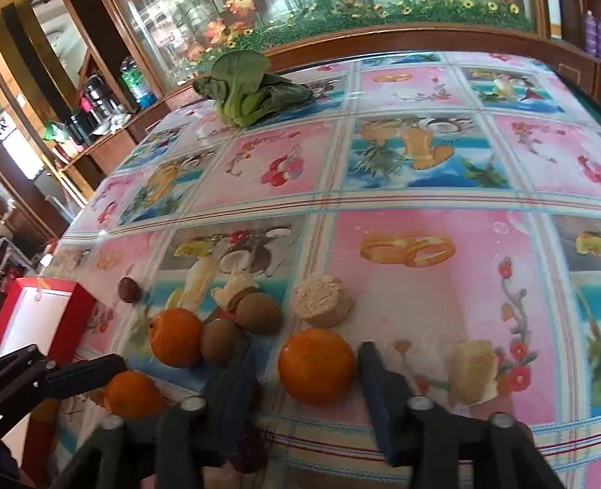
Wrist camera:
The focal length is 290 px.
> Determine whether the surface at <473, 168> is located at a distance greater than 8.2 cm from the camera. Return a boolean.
True
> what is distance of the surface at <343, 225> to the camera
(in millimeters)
Depth: 176 mm.
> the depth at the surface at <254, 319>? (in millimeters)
Looks like 135 mm.
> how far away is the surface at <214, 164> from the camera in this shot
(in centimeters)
Looks like 30 cm.
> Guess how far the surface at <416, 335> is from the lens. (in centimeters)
Around 12 cm.
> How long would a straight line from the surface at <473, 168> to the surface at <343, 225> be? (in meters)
Around 0.11 m.
